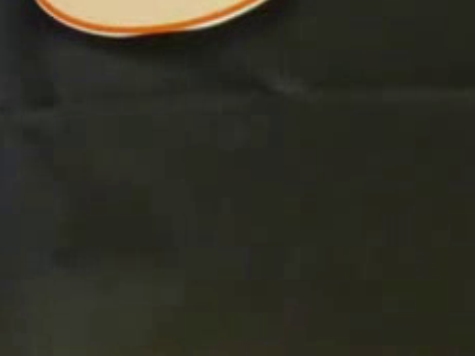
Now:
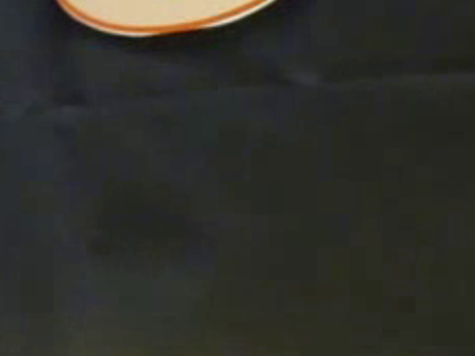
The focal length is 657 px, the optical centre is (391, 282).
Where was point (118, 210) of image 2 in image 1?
[87, 218]
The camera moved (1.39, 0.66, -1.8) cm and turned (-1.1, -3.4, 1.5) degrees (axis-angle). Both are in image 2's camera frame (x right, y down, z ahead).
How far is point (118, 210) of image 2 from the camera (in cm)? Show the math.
Same point in image 1: (87, 218)
Lens distortion: too large to triangulate
Estimated depth: about 55.1 cm
